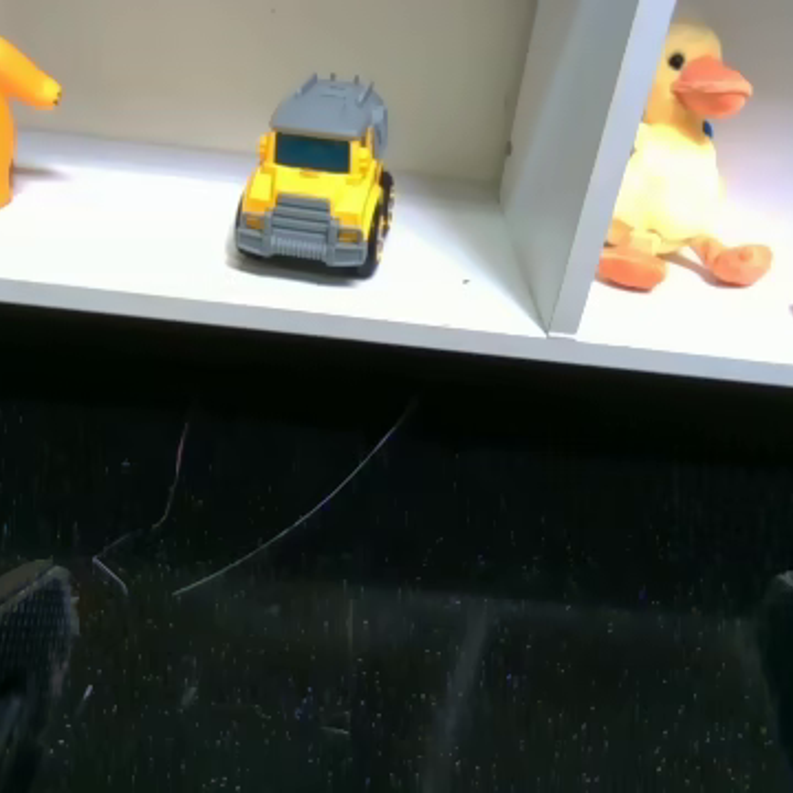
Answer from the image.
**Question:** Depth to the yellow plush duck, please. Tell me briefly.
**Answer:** About 0.345 m.

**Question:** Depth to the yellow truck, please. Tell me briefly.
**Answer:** About 0.293 m.

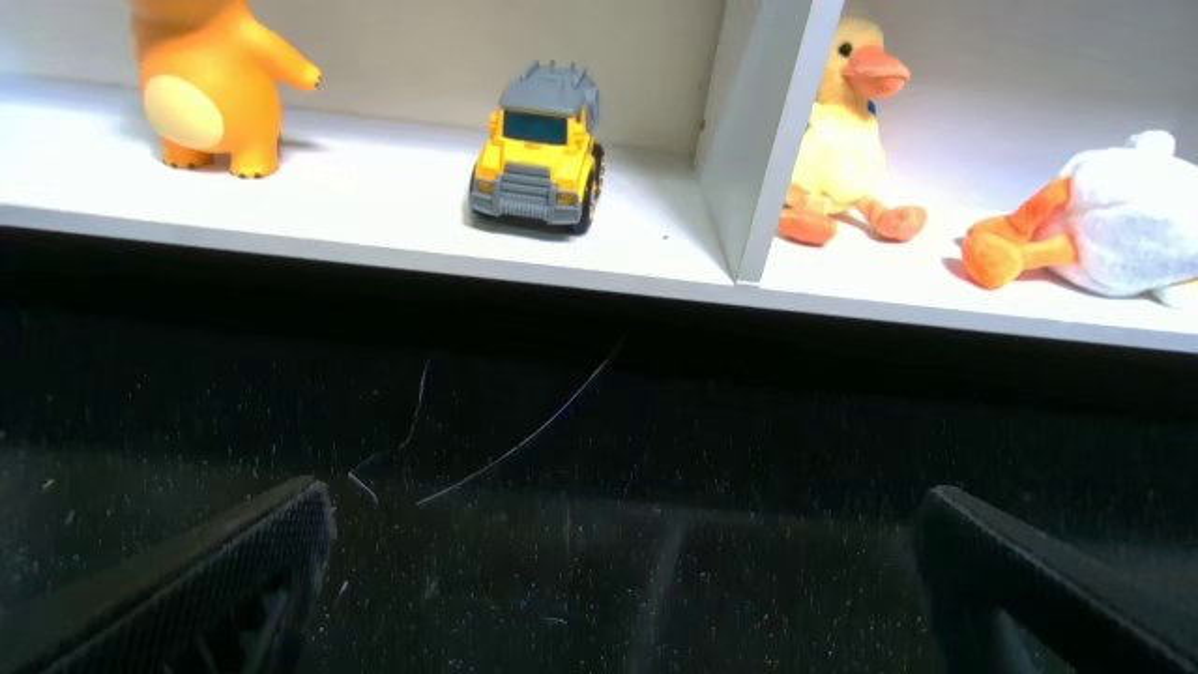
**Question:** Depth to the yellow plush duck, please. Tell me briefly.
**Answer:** About 0.343 m.

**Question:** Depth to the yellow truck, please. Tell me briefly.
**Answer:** About 0.289 m.

